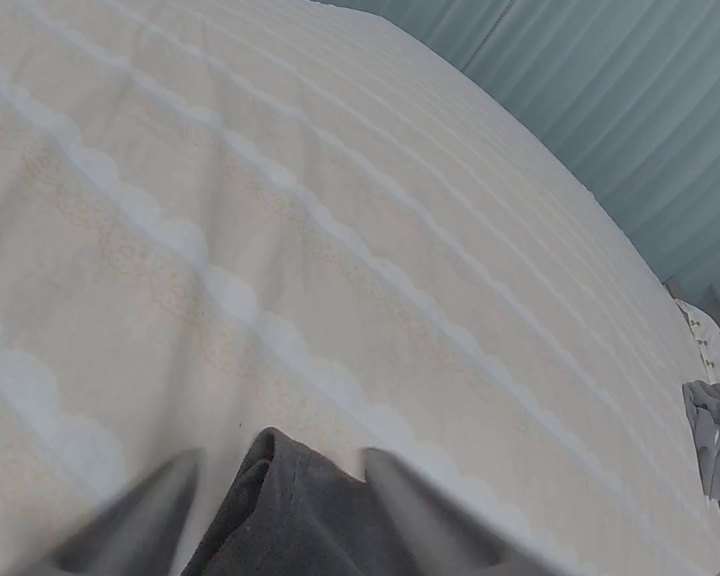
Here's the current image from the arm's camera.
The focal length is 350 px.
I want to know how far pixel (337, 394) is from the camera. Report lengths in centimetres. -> 13.1 centimetres
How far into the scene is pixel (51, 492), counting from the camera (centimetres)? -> 6.0 centimetres
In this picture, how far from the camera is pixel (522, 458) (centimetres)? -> 17.3 centimetres
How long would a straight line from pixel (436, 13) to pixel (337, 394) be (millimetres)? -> 1563 millimetres
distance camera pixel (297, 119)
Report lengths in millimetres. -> 234 millimetres
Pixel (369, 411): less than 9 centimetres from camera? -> no
